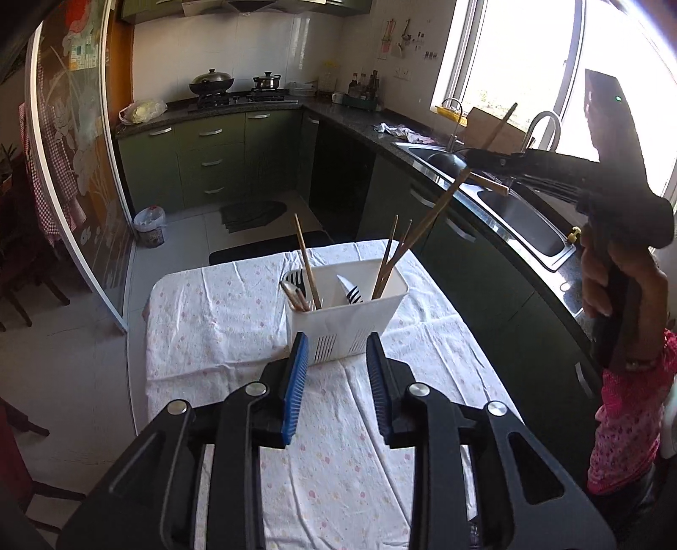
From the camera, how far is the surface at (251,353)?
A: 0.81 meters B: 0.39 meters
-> B: 0.39 meters
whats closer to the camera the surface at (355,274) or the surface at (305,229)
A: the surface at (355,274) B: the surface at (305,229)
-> A: the surface at (355,274)
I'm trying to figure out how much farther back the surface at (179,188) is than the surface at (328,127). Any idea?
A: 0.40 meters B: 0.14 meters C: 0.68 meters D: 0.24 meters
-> D: 0.24 meters
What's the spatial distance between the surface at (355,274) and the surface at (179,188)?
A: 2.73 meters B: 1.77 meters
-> B: 1.77 meters
